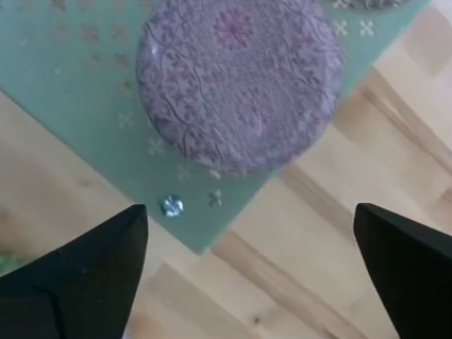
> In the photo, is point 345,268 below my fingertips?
yes
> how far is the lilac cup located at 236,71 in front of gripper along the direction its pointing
about 0.8 cm
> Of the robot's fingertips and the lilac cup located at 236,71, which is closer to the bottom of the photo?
the robot's fingertips
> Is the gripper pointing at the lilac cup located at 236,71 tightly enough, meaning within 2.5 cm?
no
